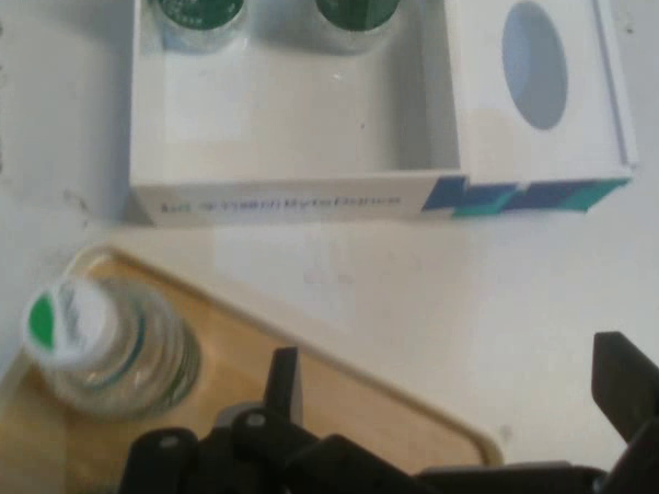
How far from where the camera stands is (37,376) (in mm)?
417

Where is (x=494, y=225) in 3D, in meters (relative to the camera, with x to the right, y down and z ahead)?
(0.116, -0.015, 0.468)

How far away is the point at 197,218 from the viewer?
437mm

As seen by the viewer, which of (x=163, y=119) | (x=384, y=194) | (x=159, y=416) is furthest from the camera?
(x=163, y=119)

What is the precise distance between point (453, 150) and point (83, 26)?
286mm

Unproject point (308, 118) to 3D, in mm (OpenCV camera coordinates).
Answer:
(-15, -93, 477)

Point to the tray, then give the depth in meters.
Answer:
(332, 403), 0.423 meters

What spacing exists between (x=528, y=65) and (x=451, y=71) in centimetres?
5.0

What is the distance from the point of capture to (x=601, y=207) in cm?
47.7

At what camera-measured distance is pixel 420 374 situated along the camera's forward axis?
1.433ft

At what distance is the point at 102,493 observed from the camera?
40.1 centimetres

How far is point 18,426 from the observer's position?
408mm

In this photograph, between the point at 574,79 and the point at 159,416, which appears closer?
the point at 159,416

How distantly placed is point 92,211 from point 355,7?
22.3 centimetres

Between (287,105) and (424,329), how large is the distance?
0.612 ft

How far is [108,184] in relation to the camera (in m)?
0.457

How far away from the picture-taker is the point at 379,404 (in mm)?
425

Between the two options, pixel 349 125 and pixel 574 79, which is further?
pixel 349 125
